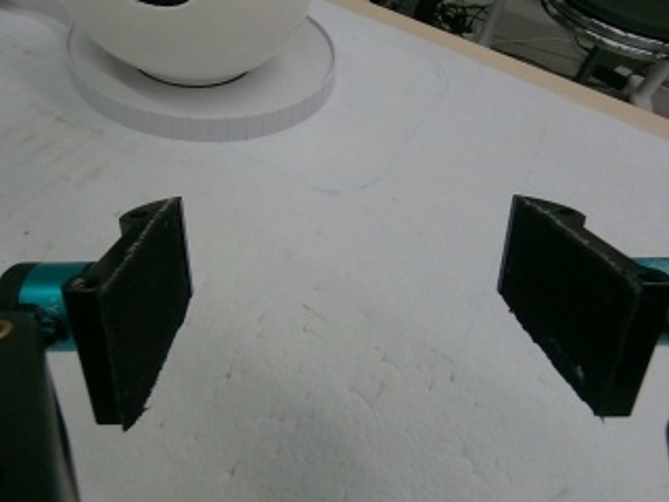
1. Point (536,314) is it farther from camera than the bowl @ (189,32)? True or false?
false
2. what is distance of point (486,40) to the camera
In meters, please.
approximately 1.653 m
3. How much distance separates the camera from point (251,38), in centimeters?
approximately 22.1 cm
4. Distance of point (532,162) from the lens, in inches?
approximately 11.1 in
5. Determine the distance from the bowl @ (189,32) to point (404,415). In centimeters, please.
approximately 18.9 cm
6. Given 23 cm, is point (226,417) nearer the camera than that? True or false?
true
